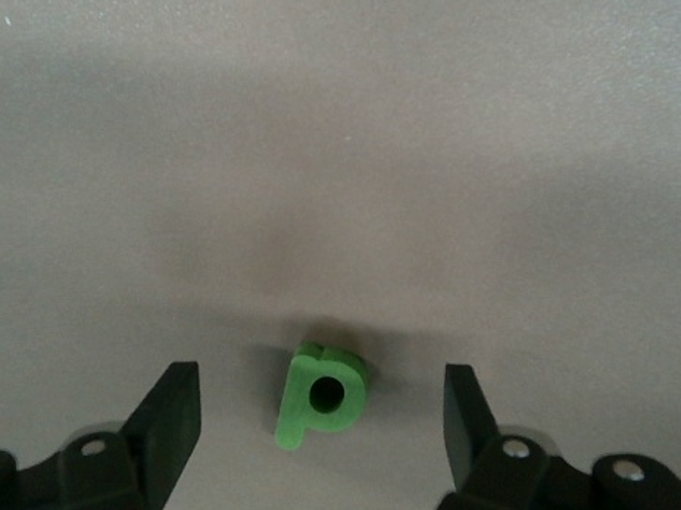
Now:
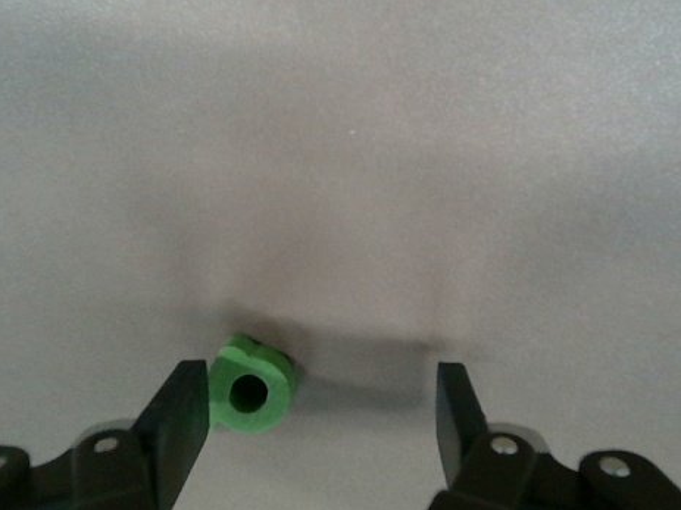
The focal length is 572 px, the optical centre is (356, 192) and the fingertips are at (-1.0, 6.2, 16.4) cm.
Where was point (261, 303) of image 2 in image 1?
[270, 301]
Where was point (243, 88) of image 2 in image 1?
[245, 102]
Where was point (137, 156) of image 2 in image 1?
[151, 168]
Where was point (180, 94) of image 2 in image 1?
[188, 110]
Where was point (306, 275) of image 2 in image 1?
[311, 273]
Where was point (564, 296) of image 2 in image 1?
[552, 283]
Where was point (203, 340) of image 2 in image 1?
[215, 338]
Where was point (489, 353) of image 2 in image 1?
[482, 340]
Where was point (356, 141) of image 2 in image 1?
[352, 147]
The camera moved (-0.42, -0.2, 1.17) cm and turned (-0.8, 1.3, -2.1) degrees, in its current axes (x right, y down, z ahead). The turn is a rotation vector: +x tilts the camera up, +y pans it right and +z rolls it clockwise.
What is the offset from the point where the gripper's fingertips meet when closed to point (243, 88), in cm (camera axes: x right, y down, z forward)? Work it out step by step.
Same point in image 1: (245, 102)
Lens distortion: small
Without the rotation = (245, 102) rotated by (0.8, -1.3, 2.1) degrees = (235, 89)
Parallax in x = 235 - 243 = -8 px, too small to triangulate
Depth ~ 14.7 cm
Right of the camera = (x - centre x) * depth / focal length = (243 - 356) * 14.7 / 572 = -2.9 cm
Down from the camera = (y - centre y) * depth / focal length = (88 - 192) * 14.7 / 572 = -2.7 cm
From the fingertips = (right, down, depth) - fingertips = (-2.9, -2.7, 14.7) - (-1.0, 6.2, 16.4) = (-1.9, -8.9, -1.7) cm
Would closing now pinch that exact spot? no
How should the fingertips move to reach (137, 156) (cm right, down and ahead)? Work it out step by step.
Same point in image 1: (151, 168)
Lens distortion: small
Without the rotation = (151, 168) rotated by (0.8, -1.3, 2.1) degrees = (137, 152)
Parallax in y = 152 - 156 = -4 px, too small to triangulate
Depth ~ 15.1 cm
Right of the camera = (x - centre x) * depth / focal length = (137 - 356) * 15.1 / 572 = -5.8 cm
Down from the camera = (y - centre y) * depth / focal length = (156 - 192) * 15.1 / 572 = -1.0 cm
From the fingertips = (right, down, depth) - fingertips = (-5.8, -1.0, 15.1) - (-1.0, 6.2, 16.4) = (-4.8, -7.2, -1.3) cm
Would closing now pinch that exact spot? no
